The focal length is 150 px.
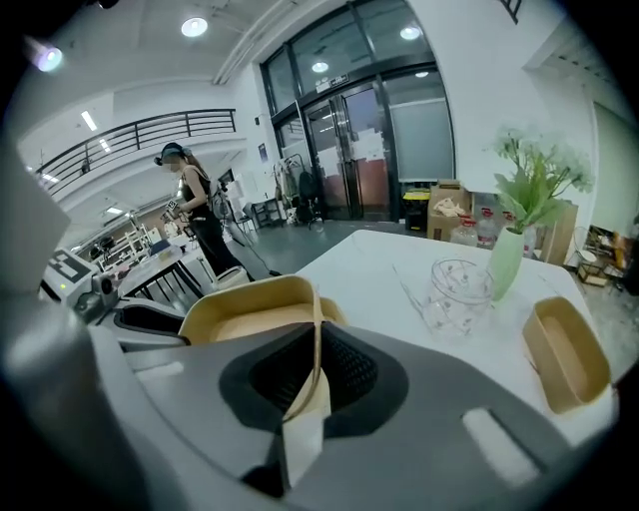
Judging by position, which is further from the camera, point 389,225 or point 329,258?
point 389,225

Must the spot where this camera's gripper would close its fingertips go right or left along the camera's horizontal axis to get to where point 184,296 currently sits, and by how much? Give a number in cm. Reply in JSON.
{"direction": "left", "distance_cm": 203.1}

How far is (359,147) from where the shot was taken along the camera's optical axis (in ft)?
7.748

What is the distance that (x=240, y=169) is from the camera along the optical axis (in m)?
4.154

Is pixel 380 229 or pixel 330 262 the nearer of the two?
pixel 330 262

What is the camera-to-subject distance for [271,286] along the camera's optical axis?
0.141m

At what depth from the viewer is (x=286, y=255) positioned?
2.384 metres

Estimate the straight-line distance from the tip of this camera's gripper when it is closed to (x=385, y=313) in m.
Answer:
0.178

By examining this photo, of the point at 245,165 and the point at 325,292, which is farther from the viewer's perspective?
the point at 245,165

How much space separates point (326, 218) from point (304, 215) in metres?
0.555

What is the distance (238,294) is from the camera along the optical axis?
14.8cm

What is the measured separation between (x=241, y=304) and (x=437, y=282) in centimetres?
25.8

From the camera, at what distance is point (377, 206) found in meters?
2.703

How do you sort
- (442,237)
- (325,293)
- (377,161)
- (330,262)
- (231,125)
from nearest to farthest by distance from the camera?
(325,293) < (330,262) < (442,237) < (377,161) < (231,125)

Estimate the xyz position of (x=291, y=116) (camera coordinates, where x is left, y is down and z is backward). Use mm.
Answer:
(652, -3033, -2758)

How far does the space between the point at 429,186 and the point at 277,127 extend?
3.658 m

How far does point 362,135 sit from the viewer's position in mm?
2217

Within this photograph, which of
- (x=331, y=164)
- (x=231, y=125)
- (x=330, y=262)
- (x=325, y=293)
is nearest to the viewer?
(x=325, y=293)

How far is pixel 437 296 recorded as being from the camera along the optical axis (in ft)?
0.520

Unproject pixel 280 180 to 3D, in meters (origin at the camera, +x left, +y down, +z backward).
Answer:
(0.903, -1.573, -3.216)

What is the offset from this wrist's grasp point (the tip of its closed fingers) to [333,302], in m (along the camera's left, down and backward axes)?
(-0.028, 0.028, -0.111)

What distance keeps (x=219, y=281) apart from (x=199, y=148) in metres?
3.777

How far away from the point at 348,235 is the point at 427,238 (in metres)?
1.303

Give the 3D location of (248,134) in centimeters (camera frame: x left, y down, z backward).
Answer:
(193.2, -310.5, -327.4)

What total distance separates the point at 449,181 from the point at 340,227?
1.975m

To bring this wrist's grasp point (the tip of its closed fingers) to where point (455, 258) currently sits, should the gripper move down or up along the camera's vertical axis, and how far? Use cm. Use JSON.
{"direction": "up", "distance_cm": 2.8}

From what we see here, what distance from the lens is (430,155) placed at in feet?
5.843
